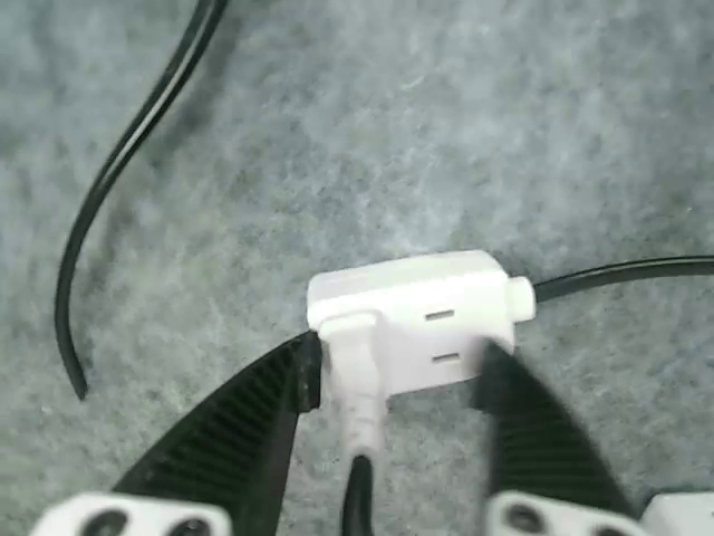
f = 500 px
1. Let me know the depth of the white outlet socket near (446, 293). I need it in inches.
5.1in
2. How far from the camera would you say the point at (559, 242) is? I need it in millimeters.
139mm
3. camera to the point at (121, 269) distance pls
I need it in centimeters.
13.4cm
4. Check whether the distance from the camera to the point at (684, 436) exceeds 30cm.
Nope
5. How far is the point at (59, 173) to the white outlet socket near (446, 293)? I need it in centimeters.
10.1cm
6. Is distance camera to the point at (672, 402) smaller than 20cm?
Yep
